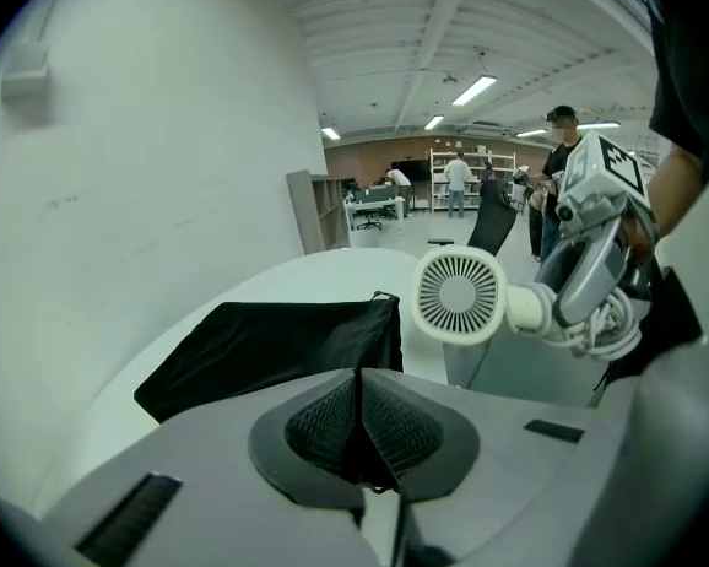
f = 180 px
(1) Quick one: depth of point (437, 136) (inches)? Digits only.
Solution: 158
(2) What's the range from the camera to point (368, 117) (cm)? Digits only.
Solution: 336
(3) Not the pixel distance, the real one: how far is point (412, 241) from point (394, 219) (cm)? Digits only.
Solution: 155
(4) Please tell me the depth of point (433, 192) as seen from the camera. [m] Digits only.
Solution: 4.37
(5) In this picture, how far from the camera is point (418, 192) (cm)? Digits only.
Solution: 450
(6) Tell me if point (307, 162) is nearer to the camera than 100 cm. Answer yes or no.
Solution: No.
